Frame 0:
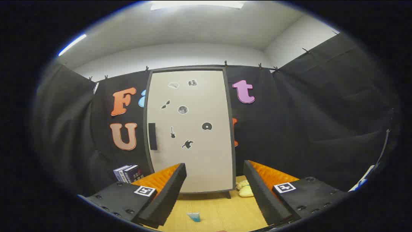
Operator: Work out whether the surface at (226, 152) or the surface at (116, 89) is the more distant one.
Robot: the surface at (116, 89)
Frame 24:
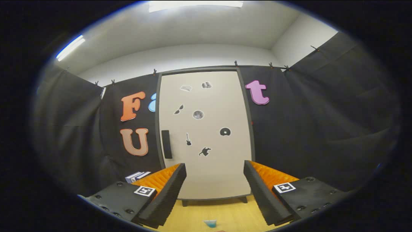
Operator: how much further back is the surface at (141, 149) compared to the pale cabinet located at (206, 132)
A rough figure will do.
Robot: 364 millimeters
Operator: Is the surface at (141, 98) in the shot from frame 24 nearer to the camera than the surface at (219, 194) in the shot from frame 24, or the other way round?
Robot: the surface at (219, 194) in the shot from frame 24
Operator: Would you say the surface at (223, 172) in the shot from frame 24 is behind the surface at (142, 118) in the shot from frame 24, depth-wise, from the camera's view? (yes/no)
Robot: no
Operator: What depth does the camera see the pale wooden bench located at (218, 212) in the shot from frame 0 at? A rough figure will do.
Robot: 440 millimeters
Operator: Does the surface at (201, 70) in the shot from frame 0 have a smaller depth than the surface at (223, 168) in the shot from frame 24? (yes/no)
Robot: no
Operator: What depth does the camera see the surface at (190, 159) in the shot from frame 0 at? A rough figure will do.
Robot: 584 millimeters
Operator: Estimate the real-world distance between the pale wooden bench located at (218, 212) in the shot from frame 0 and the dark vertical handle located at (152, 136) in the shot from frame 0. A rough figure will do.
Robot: 554 millimeters
